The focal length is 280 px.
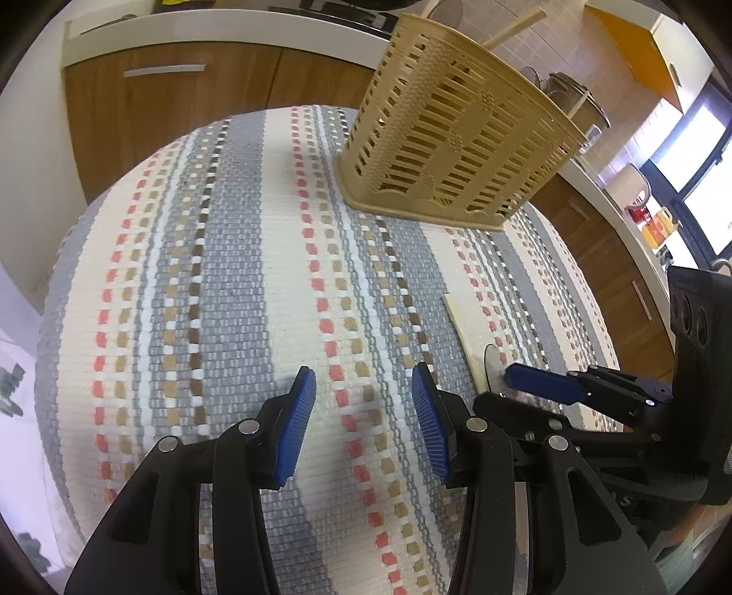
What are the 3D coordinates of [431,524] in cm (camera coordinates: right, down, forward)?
(3.4, 11.6, 11.1)

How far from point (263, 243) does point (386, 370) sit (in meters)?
0.101

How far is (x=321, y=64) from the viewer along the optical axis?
0.280 metres

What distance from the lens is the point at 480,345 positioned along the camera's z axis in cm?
18.2

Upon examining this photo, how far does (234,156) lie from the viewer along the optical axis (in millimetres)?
184

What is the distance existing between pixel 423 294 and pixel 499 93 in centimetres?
14.4

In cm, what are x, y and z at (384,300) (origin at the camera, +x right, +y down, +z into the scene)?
(1.1, -0.2, 17.0)

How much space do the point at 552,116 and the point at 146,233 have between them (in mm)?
283

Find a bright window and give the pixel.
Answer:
(705, 179)

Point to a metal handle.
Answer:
(164,70)

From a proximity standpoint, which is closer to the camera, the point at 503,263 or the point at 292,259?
the point at 292,259

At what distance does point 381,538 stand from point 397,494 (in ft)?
0.082

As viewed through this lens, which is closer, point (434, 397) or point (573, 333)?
point (434, 397)

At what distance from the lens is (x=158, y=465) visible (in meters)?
0.053

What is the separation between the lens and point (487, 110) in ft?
0.442

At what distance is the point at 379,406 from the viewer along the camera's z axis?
0.136m

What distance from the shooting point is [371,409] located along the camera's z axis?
134 mm

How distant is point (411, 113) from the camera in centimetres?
13.7

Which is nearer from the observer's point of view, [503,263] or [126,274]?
[126,274]
